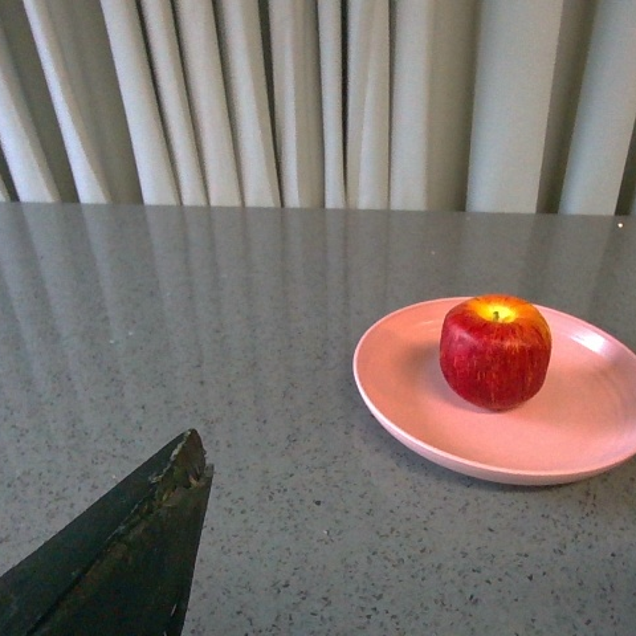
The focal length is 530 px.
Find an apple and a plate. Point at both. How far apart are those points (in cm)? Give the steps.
Apple: pixel (496, 350), depth ≈ 30.3 cm
Plate: pixel (569, 424), depth ≈ 32.9 cm
Difference across the image ≈ 7.0 cm
Depth difference = 32.9 - 30.3 = 2.6 cm
Total distance = sqrt(difference across the image^2 + depth difference^2) = sqrt(7.0^2 + 2.6^2) = 7.5 cm
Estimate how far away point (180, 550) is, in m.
0.09
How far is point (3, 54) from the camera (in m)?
0.64
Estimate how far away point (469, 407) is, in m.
0.34
